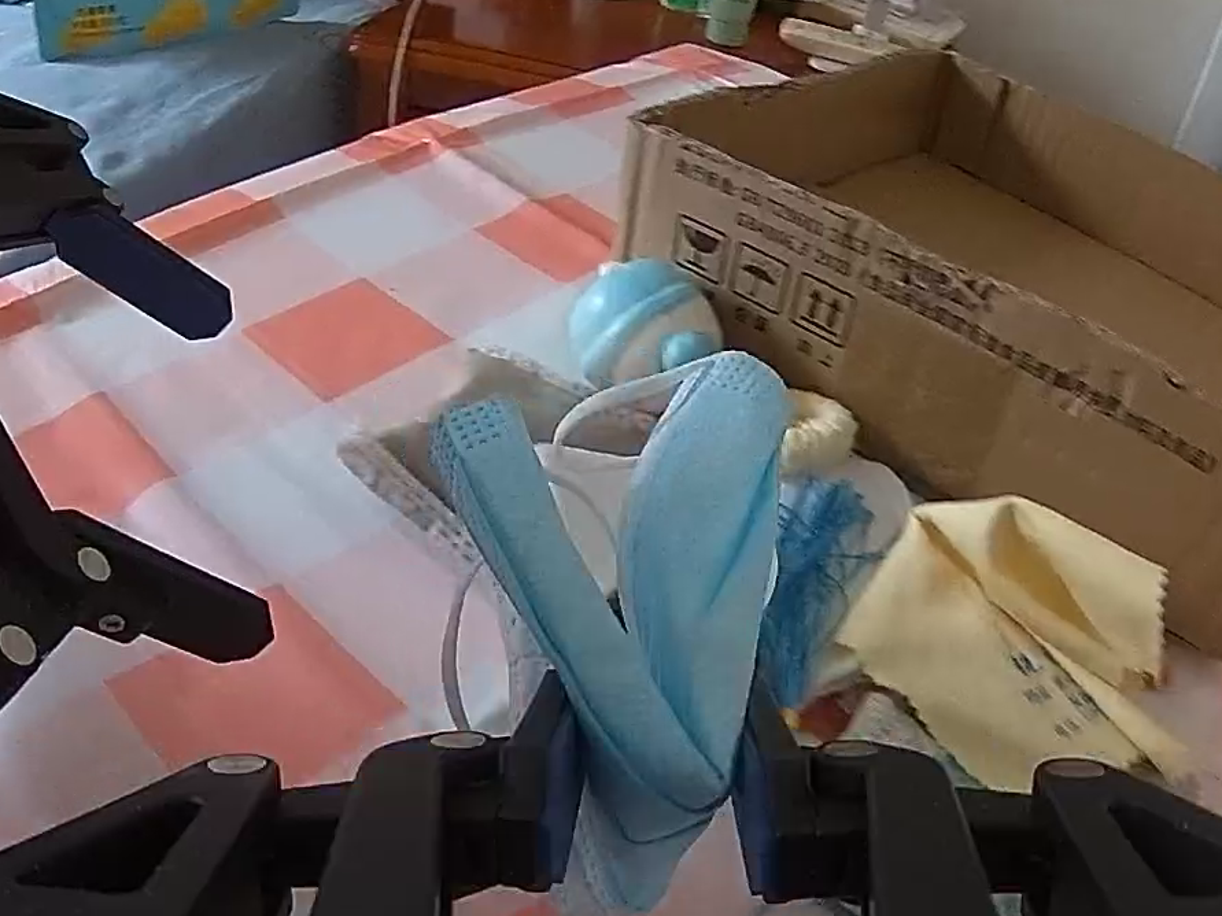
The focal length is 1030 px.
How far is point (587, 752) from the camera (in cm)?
13.1
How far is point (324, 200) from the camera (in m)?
0.40
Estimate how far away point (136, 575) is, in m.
0.16
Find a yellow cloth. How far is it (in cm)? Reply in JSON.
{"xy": [1000, 615], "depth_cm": 26.2}
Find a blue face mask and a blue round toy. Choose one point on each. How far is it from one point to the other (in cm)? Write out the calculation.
Blue face mask: pixel (657, 683), depth ≈ 13.3 cm
Blue round toy: pixel (641, 318), depth ≈ 30.3 cm
Gap across the image ≈ 7.2 cm
Depth gap = 30.3 - 13.3 = 17.0 cm
Straight-line distance = √(gap across the image² + depth gap²) = √(7.2² + 17.0²) = 18.5 cm
